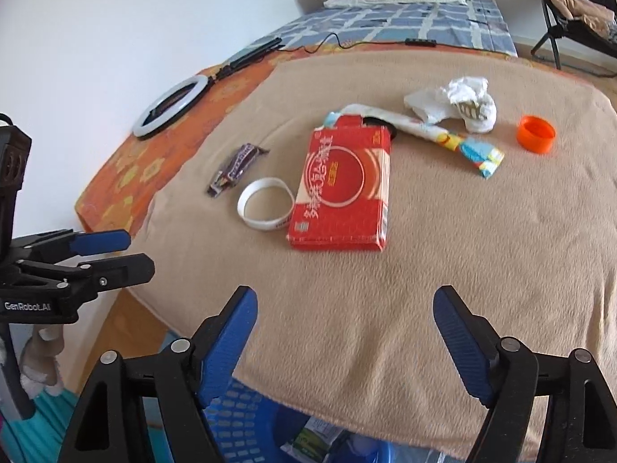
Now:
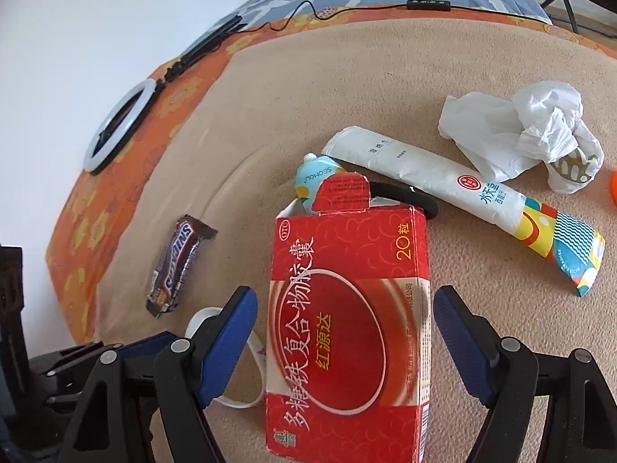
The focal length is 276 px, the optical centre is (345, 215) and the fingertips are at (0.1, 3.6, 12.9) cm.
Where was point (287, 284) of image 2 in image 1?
[317, 153]
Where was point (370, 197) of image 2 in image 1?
[362, 122]
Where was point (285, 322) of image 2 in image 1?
[313, 168]
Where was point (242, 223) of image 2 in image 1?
[286, 146]
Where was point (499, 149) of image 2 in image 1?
[432, 106]
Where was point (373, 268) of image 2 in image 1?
[361, 146]
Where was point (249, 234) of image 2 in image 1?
[291, 150]
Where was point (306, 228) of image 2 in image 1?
[329, 133]
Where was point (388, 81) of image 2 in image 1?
[382, 84]
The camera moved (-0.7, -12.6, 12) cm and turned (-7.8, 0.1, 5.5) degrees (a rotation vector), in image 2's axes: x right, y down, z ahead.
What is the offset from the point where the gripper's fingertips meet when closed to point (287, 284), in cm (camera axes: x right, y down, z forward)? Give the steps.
Match in image 1: (317, 153)
Lens distortion: small
Without the rotation = (317, 153) rotated by (7.8, -0.1, -5.5) degrees = (307, 115)
Shift in y = 115 - 284 = -169 px
Pixels from centre = 115 - 215 = -100 px
Depth = (focal length * move down - pixels from centre * move ahead) / shift = (276 * (-12.6) - (-100) * 12) / (-169) = (-3477.6 - (-1200)) / (-169) = -2277.6 / (-169) = 13.5 cm
Right of the camera = (x - centre x) * depth / focal length = (287 - 345) * 13.5 / 276 = -2.8 cm
Down from the camera = (y - centre y) * depth / focal length = (284 - 215) * 13.5 / 276 = 3.4 cm
Offset = (right, down, depth) - fingertips = (-2.8, 3.4, 13.5) - (0.1, 3.6, 12.9) = (-2.9, -0.2, 0.6) cm
Between the fingers? maybe
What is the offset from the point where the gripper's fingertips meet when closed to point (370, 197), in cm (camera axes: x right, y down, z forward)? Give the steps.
Match in image 1: (362, 122)
Lens distortion: small
Without the rotation = (362, 122) rotated by (7.8, -0.1, -5.5) degrees = (351, 77)
Shift in y = 77 - 197 = -120 px
Pixels from centre = 77 - 215 = -138 px
Depth = (focal length * move down - pixels from centre * move ahead) / shift = (276 * (-12.6) - (-138) * 12) / (-120) = (-3477.6 - (-1656)) / (-120) = -1821.6 / (-120) = 15.2 cm
Right of the camera = (x - centre x) * depth / focal length = (370 - 345) * 15.2 / 276 = 1.4 cm
Down from the camera = (y - centre y) * depth / focal length = (197 - 215) * 15.2 / 276 = -1.0 cm
Offset = (right, down, depth) - fingertips = (1.4, -1.0, 15.2) - (0.1, 3.6, 12.9) = (1.3, -4.6, 2.3) cm
Between the fingers? no
